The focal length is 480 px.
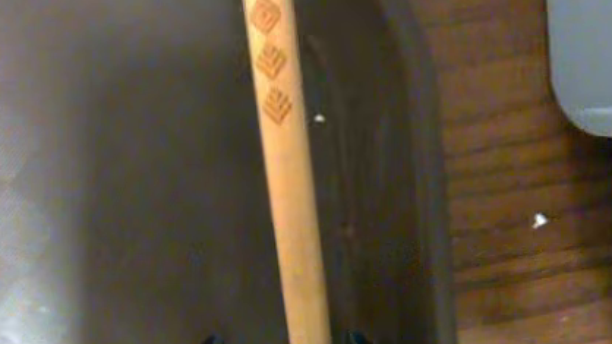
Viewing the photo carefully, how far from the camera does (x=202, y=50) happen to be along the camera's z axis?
3.71 inches

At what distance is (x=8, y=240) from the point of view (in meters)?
0.089

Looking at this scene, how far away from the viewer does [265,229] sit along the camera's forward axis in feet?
0.316

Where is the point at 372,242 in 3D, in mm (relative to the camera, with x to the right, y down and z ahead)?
(14, 15, 102)

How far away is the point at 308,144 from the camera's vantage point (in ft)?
0.296

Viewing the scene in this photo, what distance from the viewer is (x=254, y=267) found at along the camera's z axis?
96 millimetres

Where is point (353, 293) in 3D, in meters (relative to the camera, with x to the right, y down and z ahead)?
(0.010, 0.026, 0.101)

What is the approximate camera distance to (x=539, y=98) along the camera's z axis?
0.109 metres

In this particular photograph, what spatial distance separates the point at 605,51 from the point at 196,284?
0.299ft

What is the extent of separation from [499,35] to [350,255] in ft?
0.187

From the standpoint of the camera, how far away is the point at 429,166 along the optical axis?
10.5cm

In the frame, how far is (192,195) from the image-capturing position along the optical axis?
0.306ft

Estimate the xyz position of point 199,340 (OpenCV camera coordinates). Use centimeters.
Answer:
(-2.2, 3.5, 9.5)

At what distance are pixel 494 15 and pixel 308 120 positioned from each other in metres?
0.047

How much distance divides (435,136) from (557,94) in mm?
28

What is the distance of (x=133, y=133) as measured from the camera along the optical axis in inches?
3.62

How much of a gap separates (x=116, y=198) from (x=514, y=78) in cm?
8.8

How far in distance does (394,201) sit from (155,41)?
0.058m
